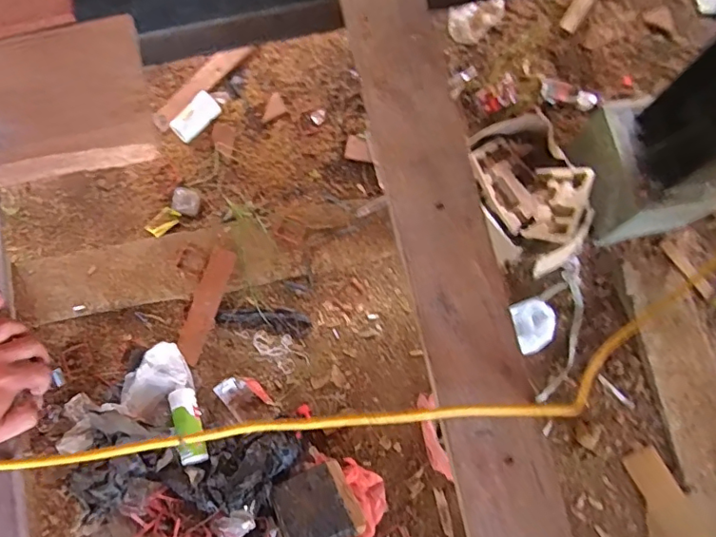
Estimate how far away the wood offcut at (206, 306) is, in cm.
144.7
